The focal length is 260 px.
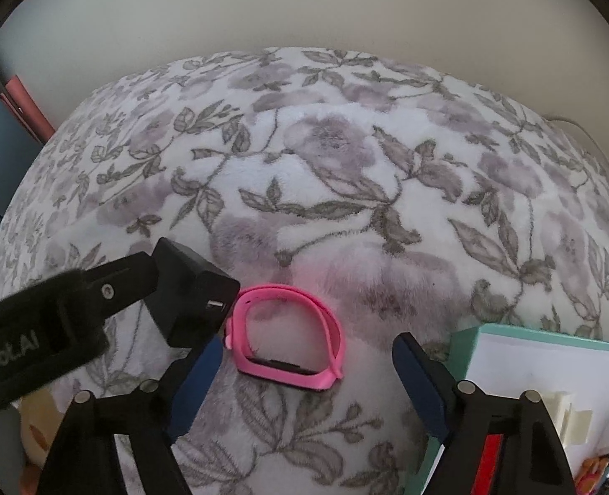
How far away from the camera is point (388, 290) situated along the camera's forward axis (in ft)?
0.408

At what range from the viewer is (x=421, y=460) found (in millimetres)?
90

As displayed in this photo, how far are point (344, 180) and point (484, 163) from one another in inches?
4.68

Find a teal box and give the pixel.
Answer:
(552, 370)

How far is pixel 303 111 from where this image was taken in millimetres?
196

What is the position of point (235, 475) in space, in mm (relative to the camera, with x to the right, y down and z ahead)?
(-39, 124, 96)

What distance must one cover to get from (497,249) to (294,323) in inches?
5.33

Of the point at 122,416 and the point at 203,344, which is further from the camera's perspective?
the point at 203,344

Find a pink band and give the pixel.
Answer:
(287, 337)

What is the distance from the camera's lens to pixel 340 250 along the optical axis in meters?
0.132

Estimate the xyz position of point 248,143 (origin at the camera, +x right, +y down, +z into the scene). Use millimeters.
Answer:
(-44, -83, 190)

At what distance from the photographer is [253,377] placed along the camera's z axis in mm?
115

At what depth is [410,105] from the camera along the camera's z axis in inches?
7.65

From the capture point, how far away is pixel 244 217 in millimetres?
155

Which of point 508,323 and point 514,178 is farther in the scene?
point 514,178

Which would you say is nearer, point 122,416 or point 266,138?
point 122,416

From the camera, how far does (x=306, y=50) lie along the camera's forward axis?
263 millimetres

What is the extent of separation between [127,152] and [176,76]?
0.171m

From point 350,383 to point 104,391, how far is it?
0.169 meters
